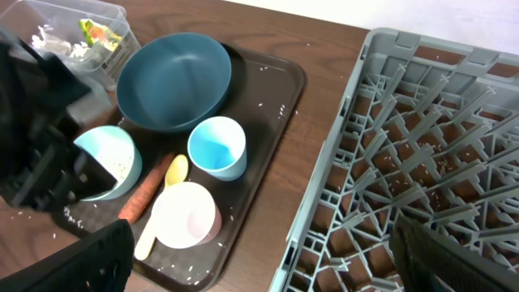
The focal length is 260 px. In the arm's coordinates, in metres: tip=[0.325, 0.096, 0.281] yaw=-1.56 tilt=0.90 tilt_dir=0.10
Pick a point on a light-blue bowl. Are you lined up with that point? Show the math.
Light-blue bowl: pixel (107, 142)
Going straight down, the gripper lands at: (278, 263)
Offset right in the image ≈ -0.281 m
Offset up in the image ≈ 0.184 m
Image right, in the arm's axes = (cos(yaw), sin(yaw)) = (cos(-1.56), sin(-1.56)) = (0.011, -1.000)
Image up, in the arm's axes = (-sin(yaw), cos(yaw)) = (1.000, 0.011)
Move = offset right × image right + offset up × image up = -0.281 × (0.011, -1.000) + 0.184 × (1.000, 0.011) = (0.181, 0.283) m
Goal = tip + move = (0.325, 0.096) + (0.181, 0.283) = (0.506, 0.379) m
Distance to move = √(0.181² + 0.283²) = 0.336 m
Lined up (within 0.02 m)? 0.336 ≥ 0.02, so no
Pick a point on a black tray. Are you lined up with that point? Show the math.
Black tray: pixel (268, 82)
Going straight down, the gripper lands at: (278, 263)
Offset right in the image ≈ -0.014 m
Offset up in the image ≈ 0.301 m
Image right, in the arm's axes = (cos(yaw), sin(yaw)) = (cos(-1.56), sin(-1.56)) = (0.011, -1.000)
Image up, in the arm's axes = (-sin(yaw), cos(yaw)) = (1.000, 0.011)
Move = offset right × image right + offset up × image up = -0.014 × (0.011, -1.000) + 0.301 × (1.000, 0.011) = (0.301, 0.017) m
Goal = tip + move = (0.325, 0.096) + (0.301, 0.017) = (0.626, 0.113) m
Distance to move = √(0.301² + 0.017²) = 0.301 m
Lined up (within 0.02 m)? 0.301 ≥ 0.02, so no
